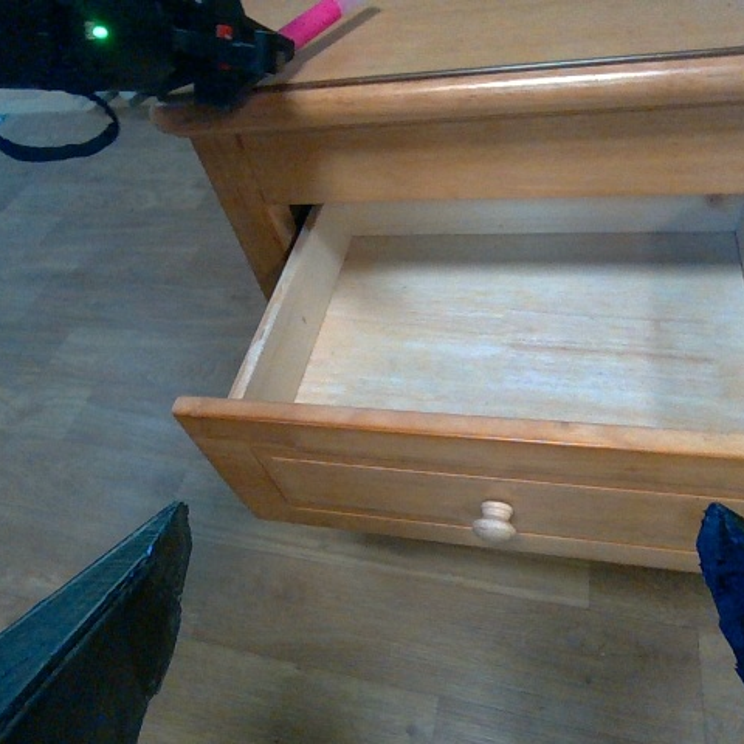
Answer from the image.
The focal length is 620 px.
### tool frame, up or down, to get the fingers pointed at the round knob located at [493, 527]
down

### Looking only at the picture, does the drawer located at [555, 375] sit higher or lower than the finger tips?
higher

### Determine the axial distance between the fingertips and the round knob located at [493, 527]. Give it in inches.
7.2

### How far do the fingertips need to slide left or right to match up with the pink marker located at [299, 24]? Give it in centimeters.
left: 6.4

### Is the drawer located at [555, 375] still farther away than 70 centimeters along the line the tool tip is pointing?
nope

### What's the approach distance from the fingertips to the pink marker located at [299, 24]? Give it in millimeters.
395

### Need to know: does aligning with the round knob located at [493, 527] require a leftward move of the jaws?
nope

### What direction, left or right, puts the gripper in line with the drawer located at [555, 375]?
right

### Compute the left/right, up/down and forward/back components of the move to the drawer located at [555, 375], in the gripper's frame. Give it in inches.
right: 4.6, down: 6.0, forward: 12.4

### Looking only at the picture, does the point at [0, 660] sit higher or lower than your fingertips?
lower

